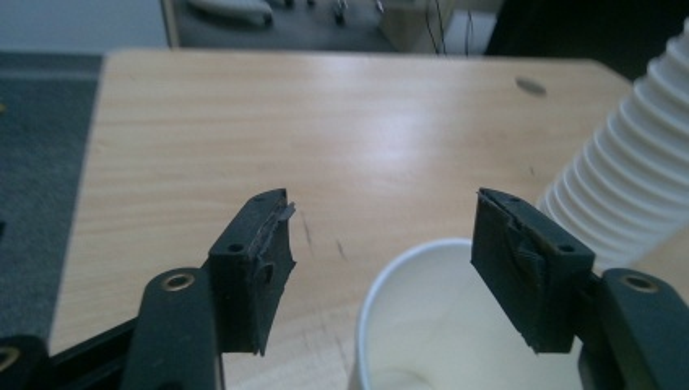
From the viewpoint, point <90, 268> is farther than point <520, 213> by approximately 12.8 cm.
The z-distance from the camera to point <450, 163> is 35.2 cm.
The camera's distance to point <511, 85> comes out to 51.3 cm.
The scene depth at point <671, 329> is 5.1 cm.
Comparing how far point <56, 329> and point <533, 270> are from the camera, the nearer is point <533, 270>.
Measured in 3D, the distance from point <56, 329> to point <520, 213> is 23.0 cm.
The distance of point <671, 329> from point <533, 270> is about 2.3 cm.
As the crow flies, point <450, 163> to point <90, 268> is 30.7 cm.
